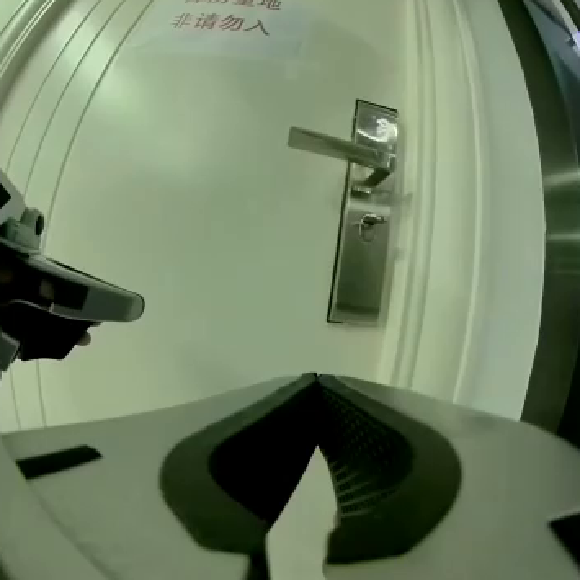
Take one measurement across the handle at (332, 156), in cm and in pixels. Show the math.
Physical span ~ 12.5 cm
Edge pixels: (287, 144), (390, 172)
Apparent span = sqrt((390 - 287)**2 + (172 - 144)**2) = 107 px
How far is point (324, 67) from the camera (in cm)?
34.2
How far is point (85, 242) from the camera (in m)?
0.27
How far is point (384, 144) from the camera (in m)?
0.34
